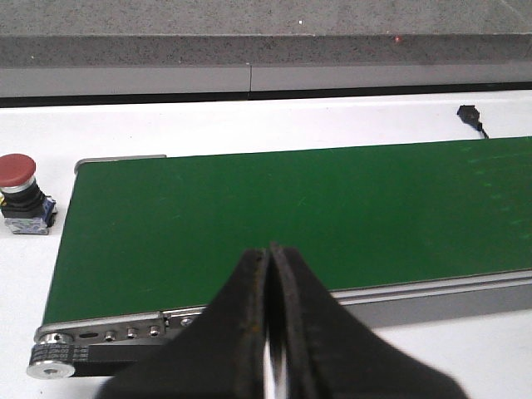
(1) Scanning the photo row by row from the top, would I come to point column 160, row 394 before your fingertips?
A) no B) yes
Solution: A
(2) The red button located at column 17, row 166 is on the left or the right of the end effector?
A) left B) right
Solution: A
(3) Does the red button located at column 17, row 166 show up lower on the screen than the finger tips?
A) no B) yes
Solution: A
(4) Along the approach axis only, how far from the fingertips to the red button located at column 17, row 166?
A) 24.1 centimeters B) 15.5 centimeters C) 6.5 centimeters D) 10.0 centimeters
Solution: A
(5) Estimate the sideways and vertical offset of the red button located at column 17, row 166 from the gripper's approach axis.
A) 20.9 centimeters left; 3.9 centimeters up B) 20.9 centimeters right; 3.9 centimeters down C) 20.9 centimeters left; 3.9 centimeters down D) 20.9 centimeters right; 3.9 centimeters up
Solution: C
